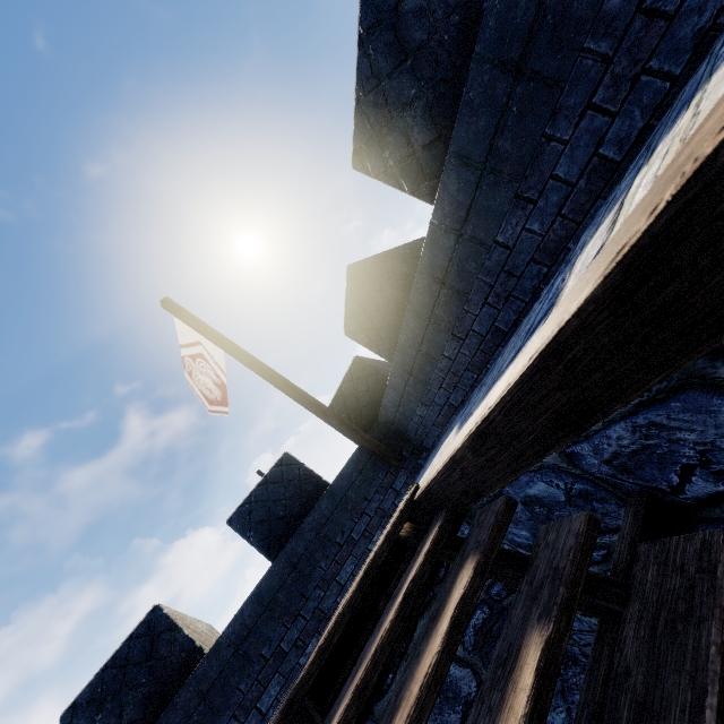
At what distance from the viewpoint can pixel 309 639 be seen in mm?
4461

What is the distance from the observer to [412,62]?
2.46 metres

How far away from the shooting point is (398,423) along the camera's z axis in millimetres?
5723

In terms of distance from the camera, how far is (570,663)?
326 cm

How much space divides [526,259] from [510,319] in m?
0.60

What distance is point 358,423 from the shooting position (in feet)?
21.6

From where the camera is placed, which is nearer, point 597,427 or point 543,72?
point 597,427

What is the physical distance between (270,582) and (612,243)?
5369 mm

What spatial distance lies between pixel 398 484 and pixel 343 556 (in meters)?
1.28

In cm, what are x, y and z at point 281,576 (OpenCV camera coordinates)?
(-107, 284, 479)

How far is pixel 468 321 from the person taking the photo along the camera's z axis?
3.40m

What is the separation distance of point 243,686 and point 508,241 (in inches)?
215

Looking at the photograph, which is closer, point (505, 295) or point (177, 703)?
point (505, 295)

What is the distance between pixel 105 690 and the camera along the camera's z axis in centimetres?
427

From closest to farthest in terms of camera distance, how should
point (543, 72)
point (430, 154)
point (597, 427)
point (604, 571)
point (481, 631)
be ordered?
point (597, 427), point (543, 72), point (604, 571), point (430, 154), point (481, 631)

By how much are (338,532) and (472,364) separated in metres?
3.12

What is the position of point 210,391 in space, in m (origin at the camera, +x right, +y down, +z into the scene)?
(-3.43, 0.68, 8.22)

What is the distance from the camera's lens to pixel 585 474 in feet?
5.21

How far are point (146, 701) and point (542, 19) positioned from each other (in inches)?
278

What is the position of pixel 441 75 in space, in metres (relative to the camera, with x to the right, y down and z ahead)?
(0.53, -1.91, 2.41)

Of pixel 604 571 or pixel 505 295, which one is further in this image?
pixel 505 295

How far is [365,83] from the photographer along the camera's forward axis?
107 inches

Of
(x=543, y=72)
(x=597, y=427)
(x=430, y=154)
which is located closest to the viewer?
(x=597, y=427)
